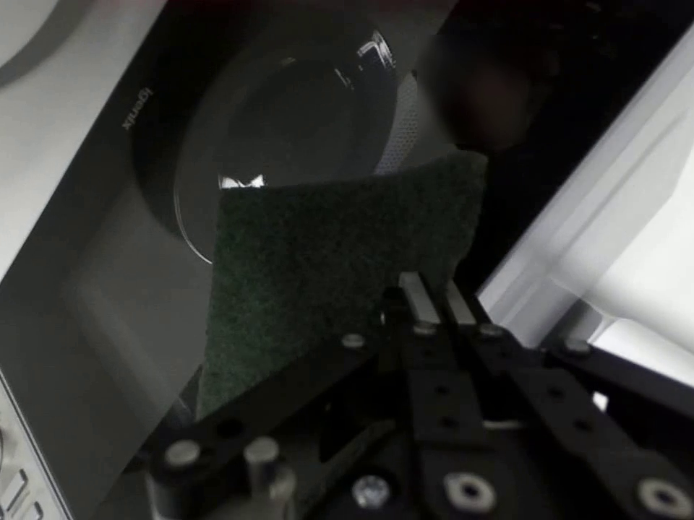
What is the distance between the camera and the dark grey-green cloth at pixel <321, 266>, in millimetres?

183 millimetres.

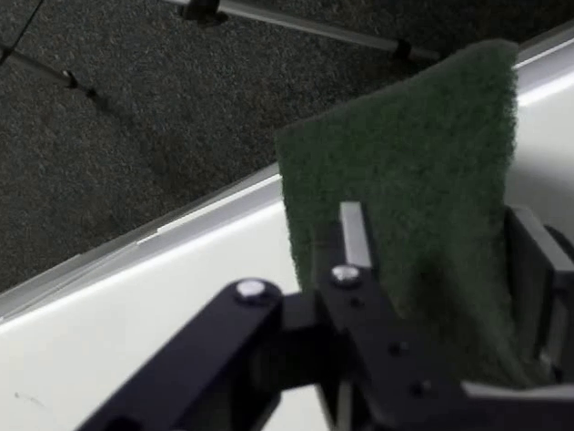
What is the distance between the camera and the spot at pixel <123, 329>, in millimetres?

318 millimetres.

